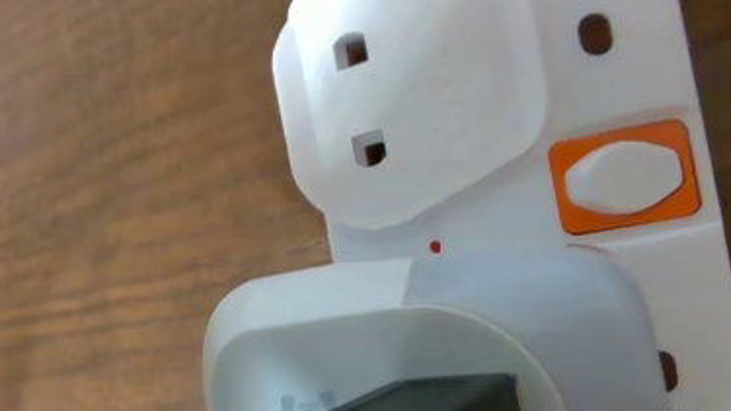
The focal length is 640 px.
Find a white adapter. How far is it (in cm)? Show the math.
Location: (484, 80)
Opposite edges: (221, 307), (719, 213)
Size in the image = √((719 - 221)² + (307 - 213)²) = 507 px
Physical size ≈ 8.1 cm
Distance from the camera = focal length · physical size / size in the image = 640 · 8.1 / 507 = 10.2 cm
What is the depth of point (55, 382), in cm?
19.8
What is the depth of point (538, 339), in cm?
7.6
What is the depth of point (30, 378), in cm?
20.4
